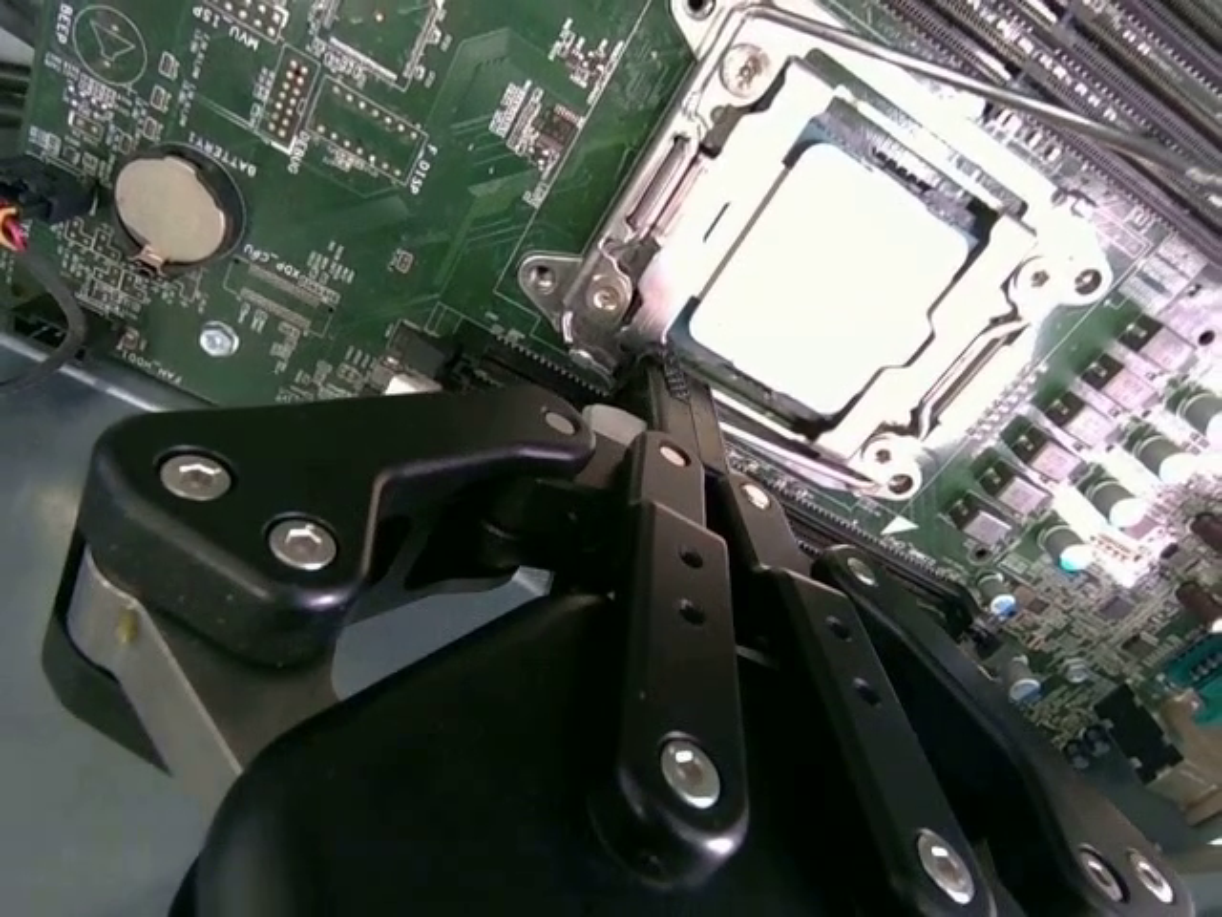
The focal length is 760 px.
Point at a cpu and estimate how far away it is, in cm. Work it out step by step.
Pixel: (841, 277)
Endpoints: (768, 386), (900, 187)
Size in pixels = sqrt((900 - 768)**2 + (386 - 187)**2) = 239 px
Real size ~ 4.4 cm
Distance = focal length * real size / size in pixels = 760 * 4.4 / 239 = 14.0 cm
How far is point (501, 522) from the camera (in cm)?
10.9
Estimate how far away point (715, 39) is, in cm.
12.8
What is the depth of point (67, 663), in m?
0.081
